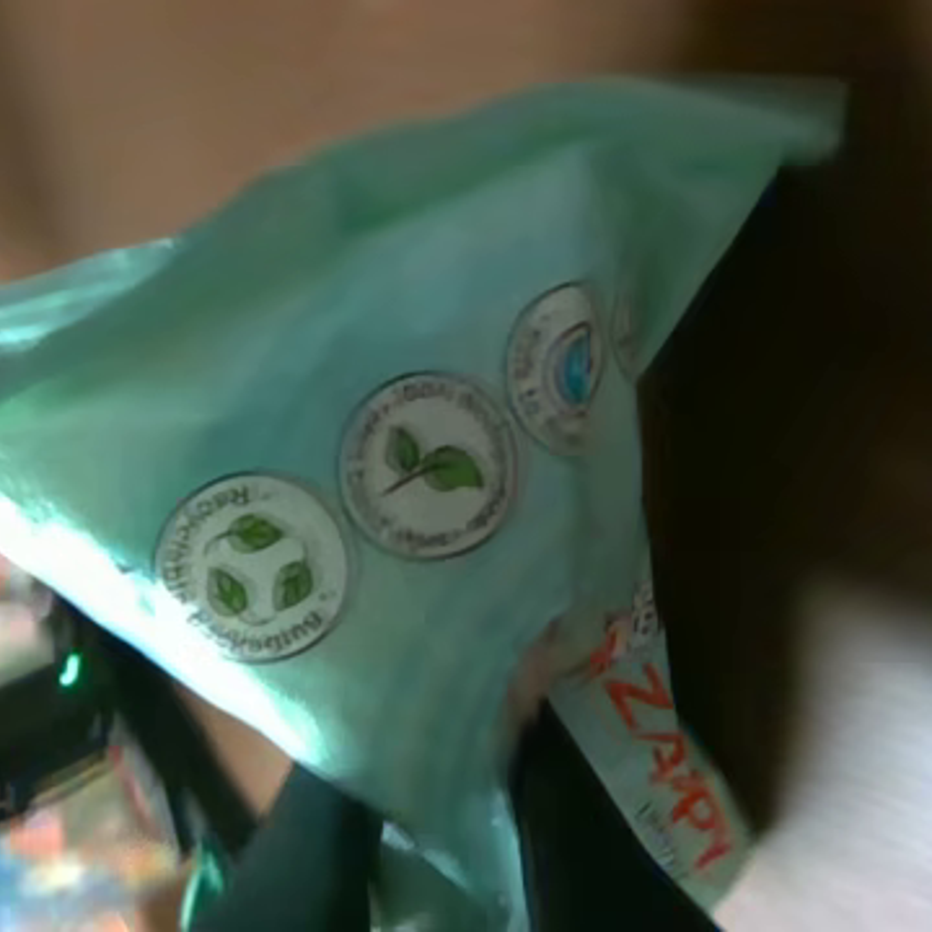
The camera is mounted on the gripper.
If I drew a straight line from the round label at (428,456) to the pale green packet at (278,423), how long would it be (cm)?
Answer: 1.5
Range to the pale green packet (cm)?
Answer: 8.0
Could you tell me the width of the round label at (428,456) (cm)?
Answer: 1.7
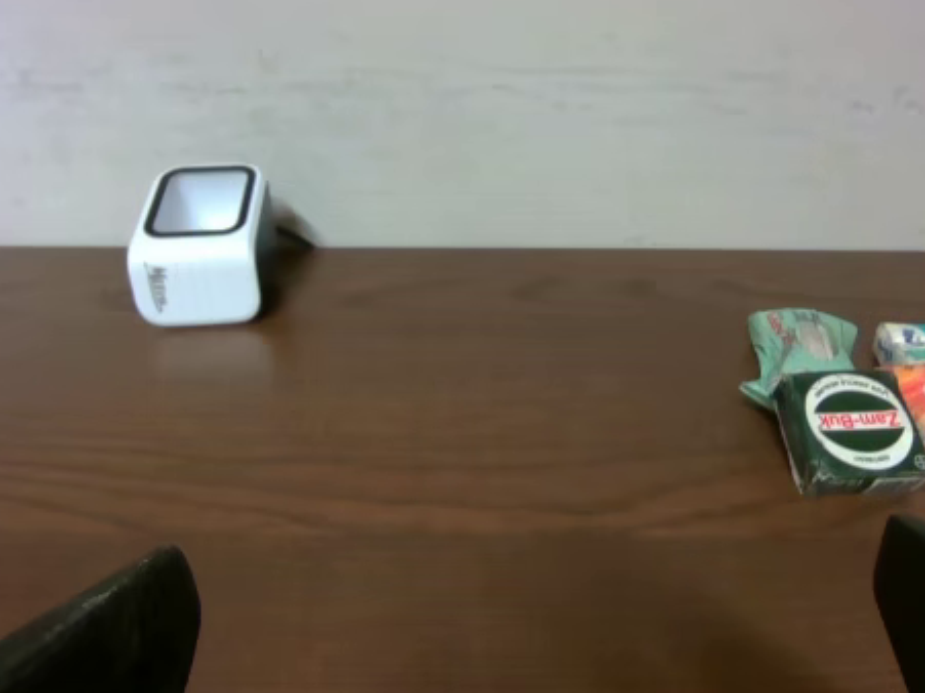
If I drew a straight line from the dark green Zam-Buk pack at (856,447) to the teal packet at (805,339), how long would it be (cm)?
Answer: 9.9
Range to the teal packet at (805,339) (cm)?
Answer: 41.6
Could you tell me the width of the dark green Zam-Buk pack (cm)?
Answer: 6.3
